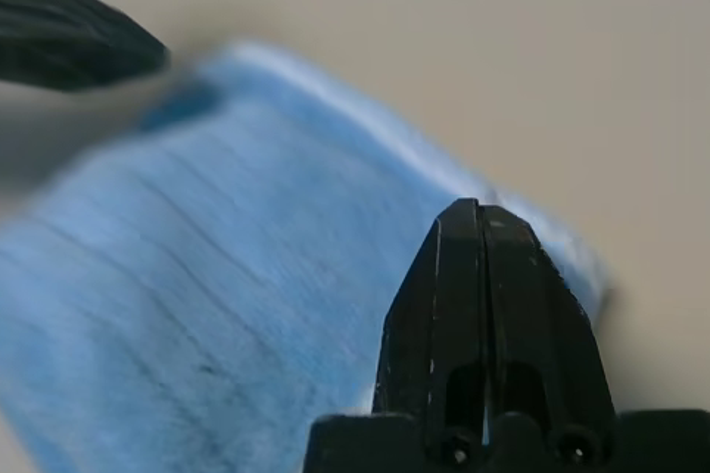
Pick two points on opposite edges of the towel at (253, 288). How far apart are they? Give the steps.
Real span ~ 13.8 cm
Edges: (23, 445), (448, 156)
Span in pixels = sqrt((448 - 23)**2 + (445 - 156)**2) = 514 px
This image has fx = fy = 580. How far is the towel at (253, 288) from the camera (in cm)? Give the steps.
Distance from the camera = focal length * real span / span in pixels = 580 * 13.8 / 514 = 15.6 cm
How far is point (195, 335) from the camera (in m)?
0.150
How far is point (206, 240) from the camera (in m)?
0.168
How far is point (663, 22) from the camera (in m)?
0.253
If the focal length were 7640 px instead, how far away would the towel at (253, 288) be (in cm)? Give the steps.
Distance from the camera = focal length * real span / span in pixels = 7640 * 13.8 / 514 = 205.1 cm
